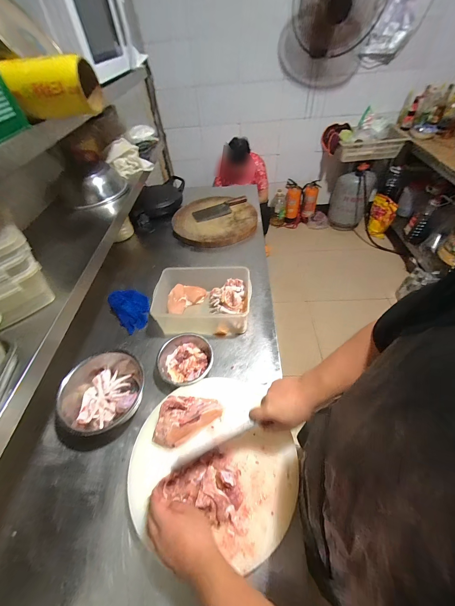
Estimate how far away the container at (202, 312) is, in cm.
84.7
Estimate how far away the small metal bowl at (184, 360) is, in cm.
73.4
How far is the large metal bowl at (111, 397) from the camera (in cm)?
67.9
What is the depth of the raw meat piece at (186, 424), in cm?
57.6
